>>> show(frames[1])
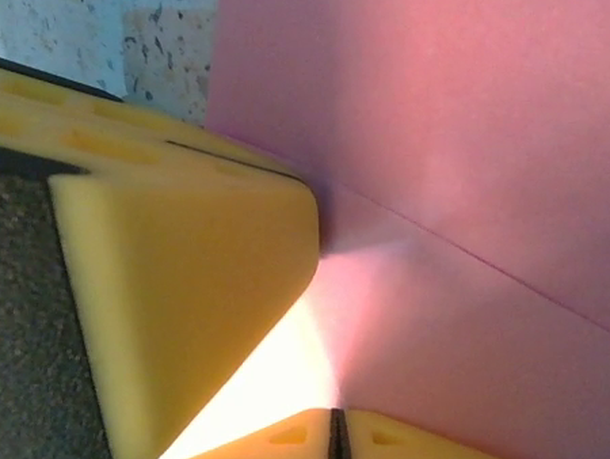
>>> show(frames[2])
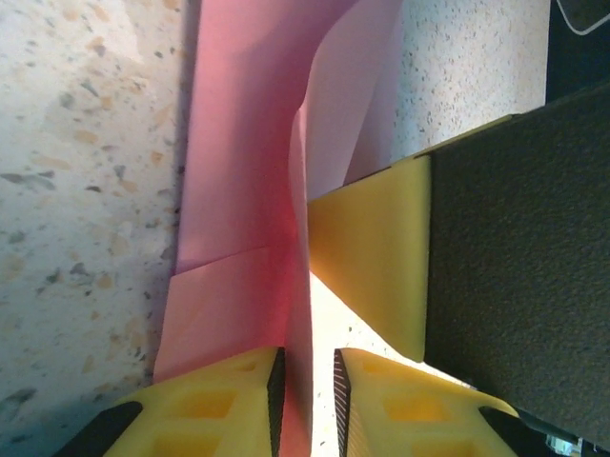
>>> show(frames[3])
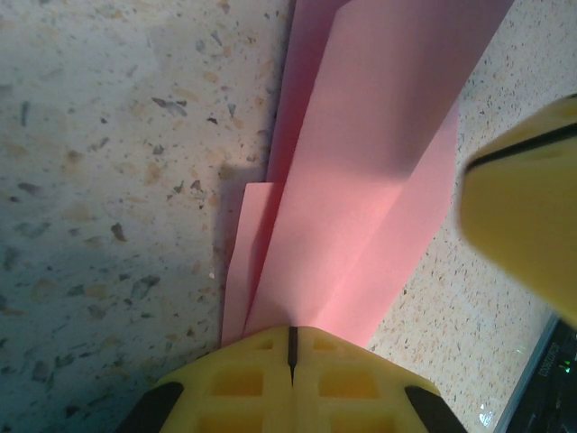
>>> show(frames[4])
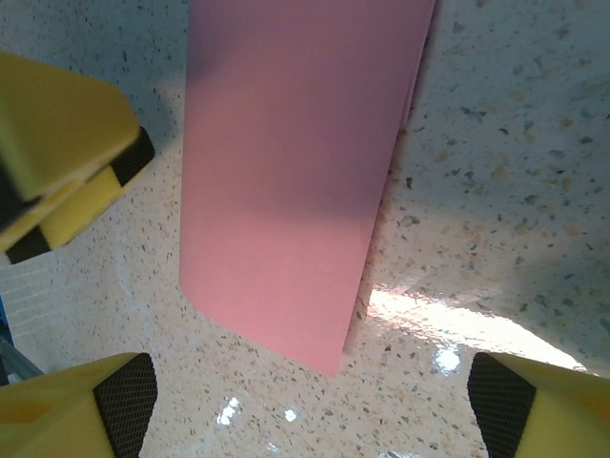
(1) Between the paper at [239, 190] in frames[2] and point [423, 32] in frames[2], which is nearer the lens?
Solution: paper at [239, 190] in frames[2]
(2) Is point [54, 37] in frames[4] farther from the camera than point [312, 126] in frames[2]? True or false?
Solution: true
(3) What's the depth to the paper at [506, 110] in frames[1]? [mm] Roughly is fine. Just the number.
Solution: 61
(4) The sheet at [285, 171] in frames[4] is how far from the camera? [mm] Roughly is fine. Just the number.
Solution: 143
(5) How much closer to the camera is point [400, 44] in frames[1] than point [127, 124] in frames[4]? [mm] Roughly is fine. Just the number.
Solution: 39
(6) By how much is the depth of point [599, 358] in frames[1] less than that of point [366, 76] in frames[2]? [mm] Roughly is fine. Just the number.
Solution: 64
